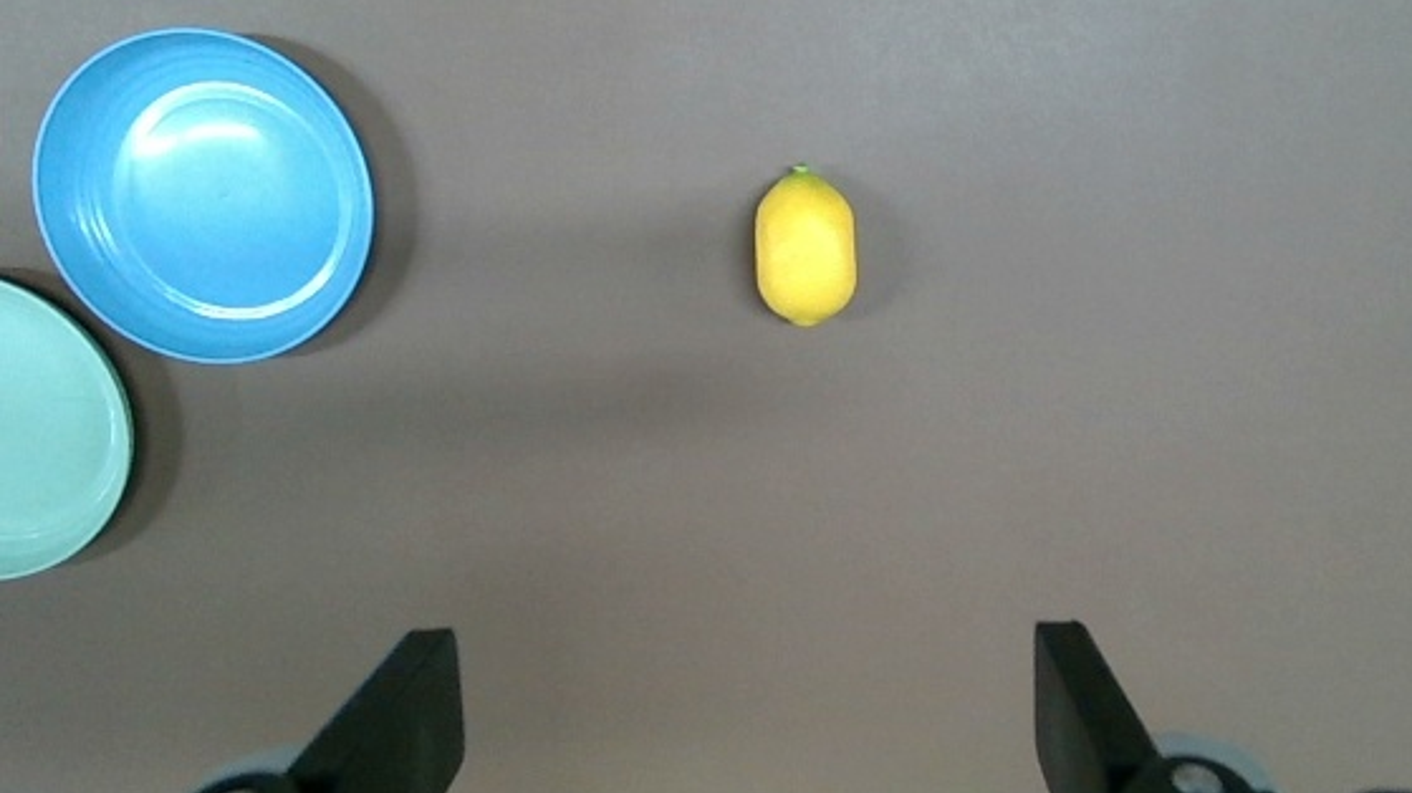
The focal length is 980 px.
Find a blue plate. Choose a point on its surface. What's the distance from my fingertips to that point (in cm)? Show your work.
Where the fingertips would meet: at (750, 637), depth ≈ 16.4 cm
Blue plate: at (205, 208), depth ≈ 58.6 cm
Ahead = object depth - fingertip depth = 58.6 - 16.4 = 42.2 cm
Right of the fingertips ≈ -35.7 cm
Down from the fingertips ≈ -10.4 cm
Straight-line distance = √(ahead² + right² + down²) = √(42.2² + (-35.7)² + (-10.4)²) = 56.2 cm
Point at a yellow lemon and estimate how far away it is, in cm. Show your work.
Position in the image: (804, 215)
Edges: (805, 165), (805, 324)
Apparent size = 324 - 165 = 159 px
True size ≈ 9.2 cm
Depth = focal length · true size / apparent size = 980 · 9.2 / 159 = 56.7 cm
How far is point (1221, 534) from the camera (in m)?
0.632
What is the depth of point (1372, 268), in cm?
60.1
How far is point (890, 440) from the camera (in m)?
0.621
